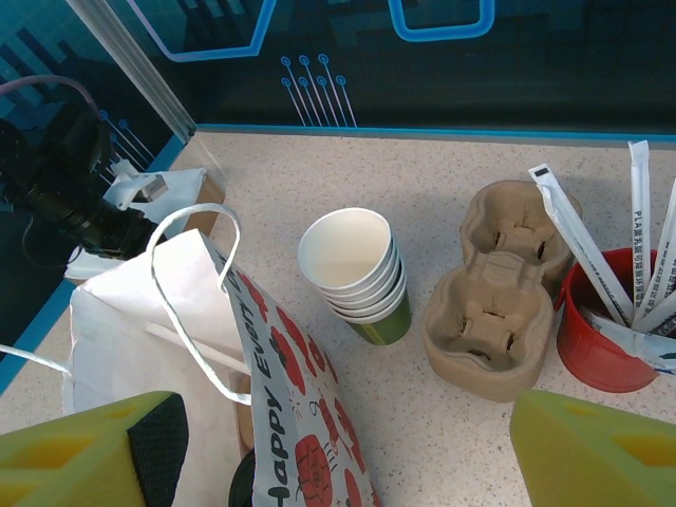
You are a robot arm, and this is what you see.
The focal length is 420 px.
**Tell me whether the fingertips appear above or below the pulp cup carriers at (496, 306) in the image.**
In the image, the fingertips are below the pulp cup carriers at (496, 306).

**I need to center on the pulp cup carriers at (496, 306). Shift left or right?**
Right.

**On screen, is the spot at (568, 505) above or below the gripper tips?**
In the image, the spot at (568, 505) is below the gripper tips.

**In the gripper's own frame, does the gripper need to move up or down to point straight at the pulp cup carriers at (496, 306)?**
The gripper should go down.

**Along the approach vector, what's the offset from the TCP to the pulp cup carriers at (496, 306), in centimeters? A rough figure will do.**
27 cm in the pointing direction.

